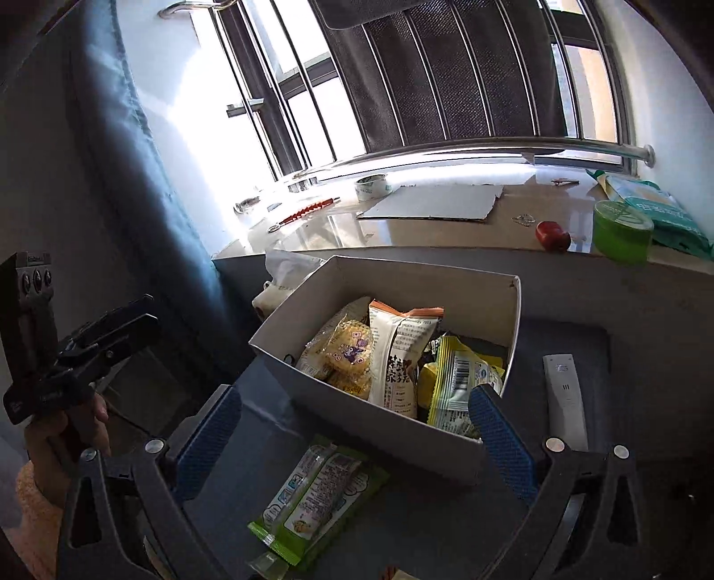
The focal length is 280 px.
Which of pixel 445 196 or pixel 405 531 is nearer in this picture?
pixel 405 531

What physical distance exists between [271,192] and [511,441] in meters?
0.981

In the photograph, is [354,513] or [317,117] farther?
[317,117]

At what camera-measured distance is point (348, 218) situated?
582 mm

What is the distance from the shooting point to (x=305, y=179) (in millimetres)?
910

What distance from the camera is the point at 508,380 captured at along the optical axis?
11.80 inches

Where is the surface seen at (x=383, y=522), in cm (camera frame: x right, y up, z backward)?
(3.3, -21.8, -21.6)

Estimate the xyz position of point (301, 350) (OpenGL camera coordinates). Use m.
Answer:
(-0.075, -0.064, -0.408)

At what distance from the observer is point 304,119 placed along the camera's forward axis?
2.573 feet

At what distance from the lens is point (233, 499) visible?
0.885 ft

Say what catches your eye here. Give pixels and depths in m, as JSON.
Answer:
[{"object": "blue curtain", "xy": [147, 188], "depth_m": 0.452}, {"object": "white cardboard box", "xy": [379, 428], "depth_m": 0.234}, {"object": "green wafer pack", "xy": [319, 495], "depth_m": 0.231}, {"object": "yellow-green pack", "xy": [460, 384], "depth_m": 0.212}, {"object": "white remote", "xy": [565, 397], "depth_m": 0.229}, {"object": "yellow cartoon-print cracker pack", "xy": [350, 350], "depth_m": 0.352}]

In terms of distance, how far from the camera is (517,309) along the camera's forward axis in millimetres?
236

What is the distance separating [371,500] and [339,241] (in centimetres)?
41.7

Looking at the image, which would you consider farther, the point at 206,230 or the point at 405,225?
the point at 206,230

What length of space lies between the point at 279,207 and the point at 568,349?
37.33 inches

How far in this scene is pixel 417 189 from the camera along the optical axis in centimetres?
60.3

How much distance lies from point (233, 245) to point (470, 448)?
76.6cm

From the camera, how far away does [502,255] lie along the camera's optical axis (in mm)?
329
